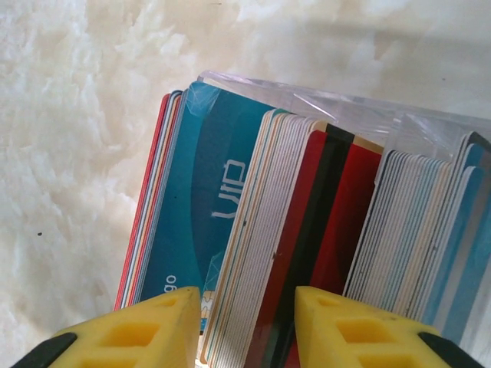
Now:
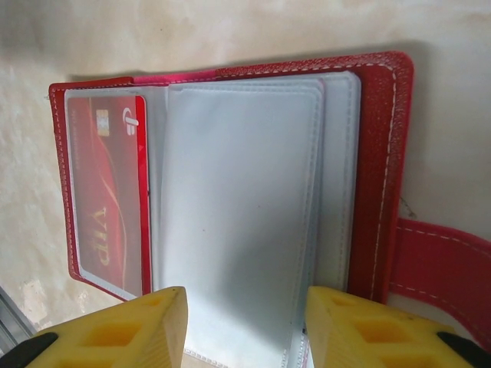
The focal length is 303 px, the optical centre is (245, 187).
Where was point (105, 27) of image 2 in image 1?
out of view
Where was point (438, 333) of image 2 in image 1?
on the gripper
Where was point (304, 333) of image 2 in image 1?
moved
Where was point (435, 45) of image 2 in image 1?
out of view
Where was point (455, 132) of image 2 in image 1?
out of view
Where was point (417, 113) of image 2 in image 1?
out of view
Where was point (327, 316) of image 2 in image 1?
on the gripper
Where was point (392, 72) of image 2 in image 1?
out of view
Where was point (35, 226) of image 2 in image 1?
out of view
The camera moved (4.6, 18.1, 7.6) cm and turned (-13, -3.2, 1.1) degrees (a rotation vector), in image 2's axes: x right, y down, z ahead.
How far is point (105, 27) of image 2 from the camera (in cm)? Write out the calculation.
Match in image 1: out of view, so can't triangulate
Depth ~ 13.2 cm
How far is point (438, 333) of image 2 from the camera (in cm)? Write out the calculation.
Match in image 1: it moves with the camera, so can't triangulate
Depth ~ 6.3 cm
